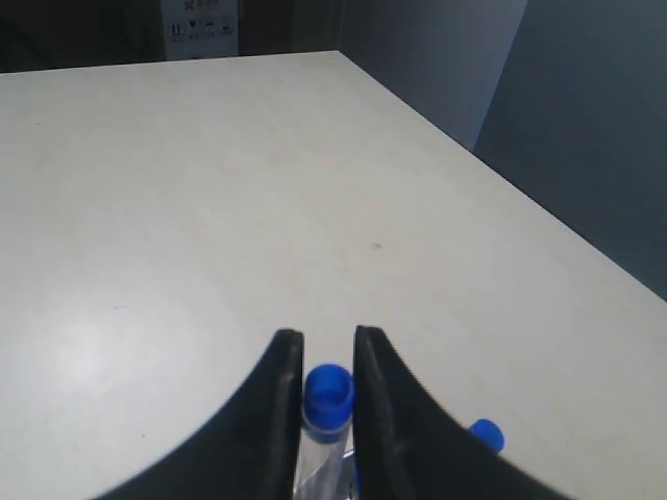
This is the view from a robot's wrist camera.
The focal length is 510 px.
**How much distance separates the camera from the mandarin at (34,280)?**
Not visible

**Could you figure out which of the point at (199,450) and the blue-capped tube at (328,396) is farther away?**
The blue-capped tube at (328,396)

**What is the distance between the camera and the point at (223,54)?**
144.8 centimetres

